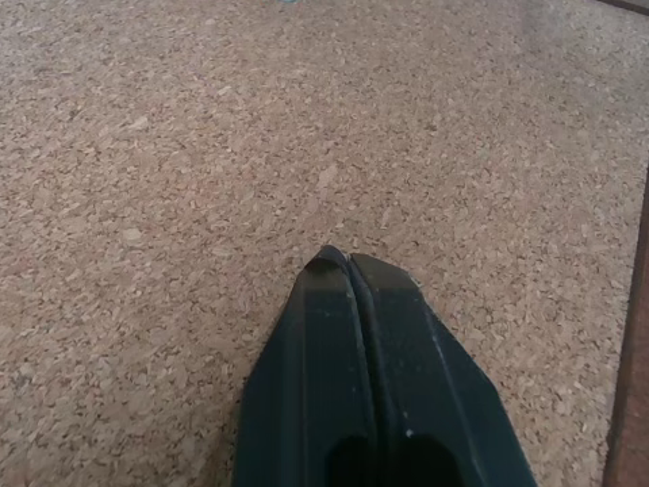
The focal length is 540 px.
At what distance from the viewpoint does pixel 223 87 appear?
0.468 ft

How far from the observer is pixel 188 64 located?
0.148 meters

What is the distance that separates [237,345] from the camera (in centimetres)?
9.7

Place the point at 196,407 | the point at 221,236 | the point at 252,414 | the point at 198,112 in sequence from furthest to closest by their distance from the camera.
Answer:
1. the point at 198,112
2. the point at 221,236
3. the point at 196,407
4. the point at 252,414

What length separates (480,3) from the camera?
193 mm

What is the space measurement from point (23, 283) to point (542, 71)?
0.512ft

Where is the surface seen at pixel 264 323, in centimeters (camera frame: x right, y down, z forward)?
(-1.1, 1.5, 10.0)

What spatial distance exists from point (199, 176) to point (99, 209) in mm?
23

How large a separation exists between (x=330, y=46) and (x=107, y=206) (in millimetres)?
87

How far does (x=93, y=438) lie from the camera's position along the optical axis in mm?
84

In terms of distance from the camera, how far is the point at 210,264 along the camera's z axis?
0.107 meters

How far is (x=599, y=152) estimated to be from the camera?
14.5 cm

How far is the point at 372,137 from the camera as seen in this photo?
0.137 meters

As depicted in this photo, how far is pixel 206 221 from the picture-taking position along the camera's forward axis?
0.372 feet

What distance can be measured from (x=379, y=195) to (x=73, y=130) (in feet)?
0.246

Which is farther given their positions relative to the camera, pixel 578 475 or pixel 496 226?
pixel 496 226

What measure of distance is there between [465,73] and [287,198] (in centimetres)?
7.7

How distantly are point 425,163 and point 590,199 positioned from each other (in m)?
0.041

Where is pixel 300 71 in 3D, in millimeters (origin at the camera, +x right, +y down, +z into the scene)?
(-7, -50, 152)

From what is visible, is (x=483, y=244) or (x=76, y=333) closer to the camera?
(x=76, y=333)

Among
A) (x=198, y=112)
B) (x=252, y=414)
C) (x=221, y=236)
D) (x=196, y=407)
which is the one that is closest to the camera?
(x=252, y=414)

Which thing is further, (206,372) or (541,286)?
(541,286)

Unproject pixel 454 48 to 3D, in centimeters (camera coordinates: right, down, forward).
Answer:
(4.2, -6.3, 17.1)
